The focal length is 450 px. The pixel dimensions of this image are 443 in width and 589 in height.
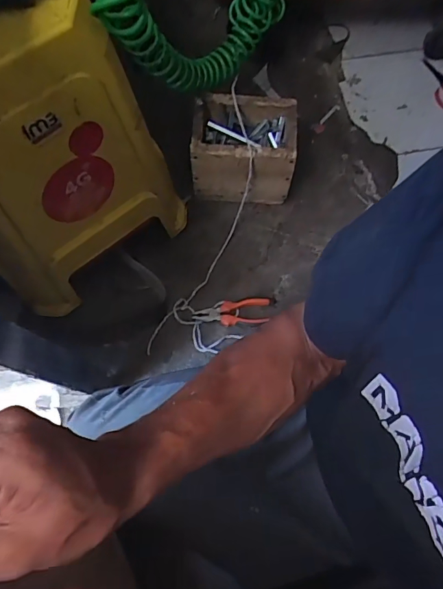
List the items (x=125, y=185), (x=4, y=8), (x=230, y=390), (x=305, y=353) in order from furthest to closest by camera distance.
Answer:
1. (x=125, y=185)
2. (x=4, y=8)
3. (x=305, y=353)
4. (x=230, y=390)

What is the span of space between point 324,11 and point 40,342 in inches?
39.40

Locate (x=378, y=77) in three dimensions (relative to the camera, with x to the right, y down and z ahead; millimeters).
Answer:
(393, -543, 1120)

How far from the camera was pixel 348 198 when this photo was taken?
0.993 metres

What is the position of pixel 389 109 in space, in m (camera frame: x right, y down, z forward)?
(0.409, -0.447, 1.081)

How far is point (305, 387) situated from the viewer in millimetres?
390

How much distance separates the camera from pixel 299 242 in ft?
3.139

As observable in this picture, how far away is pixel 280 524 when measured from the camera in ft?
1.757

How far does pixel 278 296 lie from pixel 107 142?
437 millimetres

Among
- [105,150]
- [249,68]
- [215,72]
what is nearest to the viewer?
[105,150]

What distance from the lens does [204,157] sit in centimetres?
84.4

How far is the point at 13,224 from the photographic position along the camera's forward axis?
25.91 inches

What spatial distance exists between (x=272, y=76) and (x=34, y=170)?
0.746 m

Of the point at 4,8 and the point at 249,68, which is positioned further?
the point at 249,68

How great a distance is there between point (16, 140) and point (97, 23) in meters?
0.167

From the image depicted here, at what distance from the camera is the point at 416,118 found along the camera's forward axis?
106.6 cm

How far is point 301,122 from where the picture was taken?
1063 mm

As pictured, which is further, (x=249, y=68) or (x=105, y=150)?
(x=249, y=68)

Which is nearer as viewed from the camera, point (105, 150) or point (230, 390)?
point (230, 390)

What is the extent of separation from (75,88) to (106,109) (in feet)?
0.195

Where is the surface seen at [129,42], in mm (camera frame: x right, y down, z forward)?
(-122, -338, 615)

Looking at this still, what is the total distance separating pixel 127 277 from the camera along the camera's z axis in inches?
35.61

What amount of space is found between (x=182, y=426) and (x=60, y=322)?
0.637 meters
